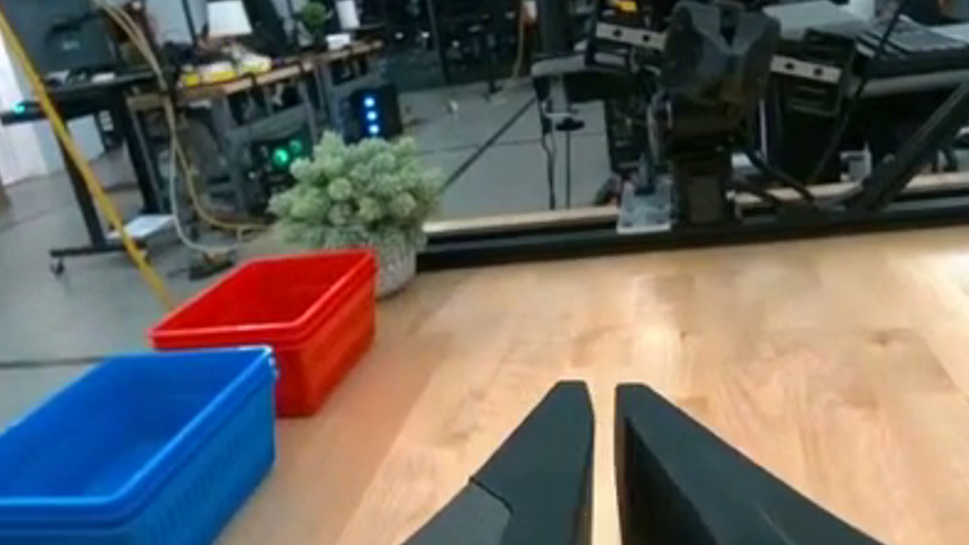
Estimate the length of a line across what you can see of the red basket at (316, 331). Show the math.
Actual size ≈ 12.8 cm
Edge pixels: (223, 279), (362, 354)
Size in pixels = √((362 − 223)² + (354 − 279)²) = 158 px
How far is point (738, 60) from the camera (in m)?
0.511
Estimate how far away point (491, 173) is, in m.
3.802
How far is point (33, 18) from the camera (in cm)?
360.3
